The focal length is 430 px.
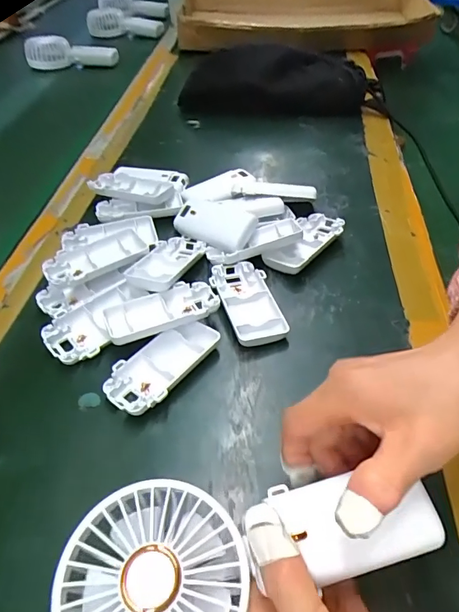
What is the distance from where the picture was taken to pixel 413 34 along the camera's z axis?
37.25 inches

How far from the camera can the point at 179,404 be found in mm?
322

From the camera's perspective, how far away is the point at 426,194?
1.13m

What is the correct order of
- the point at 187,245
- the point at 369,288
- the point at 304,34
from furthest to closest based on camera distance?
the point at 304,34
the point at 187,245
the point at 369,288

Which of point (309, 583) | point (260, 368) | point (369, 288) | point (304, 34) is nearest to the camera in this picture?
point (309, 583)

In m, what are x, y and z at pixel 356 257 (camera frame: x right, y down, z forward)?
(0.130, -0.049, 0.434)

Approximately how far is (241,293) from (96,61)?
79.8 cm

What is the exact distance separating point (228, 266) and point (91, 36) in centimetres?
110.9

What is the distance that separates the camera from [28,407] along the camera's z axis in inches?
12.80

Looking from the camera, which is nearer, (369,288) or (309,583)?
(309,583)

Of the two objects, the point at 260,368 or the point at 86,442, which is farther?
the point at 260,368

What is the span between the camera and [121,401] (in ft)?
1.04

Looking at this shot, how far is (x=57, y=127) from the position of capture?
0.91 meters

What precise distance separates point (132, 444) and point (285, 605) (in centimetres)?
15.8

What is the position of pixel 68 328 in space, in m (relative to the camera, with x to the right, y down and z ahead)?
(-0.136, 0.019, 0.360)

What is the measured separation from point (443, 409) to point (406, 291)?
21.8cm

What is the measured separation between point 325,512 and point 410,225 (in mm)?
341

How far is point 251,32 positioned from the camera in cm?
89.2

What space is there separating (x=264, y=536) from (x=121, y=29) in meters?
1.28

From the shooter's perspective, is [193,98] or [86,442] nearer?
[86,442]

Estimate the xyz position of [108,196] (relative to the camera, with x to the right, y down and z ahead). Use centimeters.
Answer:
(-14.0, -12.7, 49.3)

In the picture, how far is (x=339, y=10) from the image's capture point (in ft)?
3.84

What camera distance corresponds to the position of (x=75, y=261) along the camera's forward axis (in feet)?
1.35
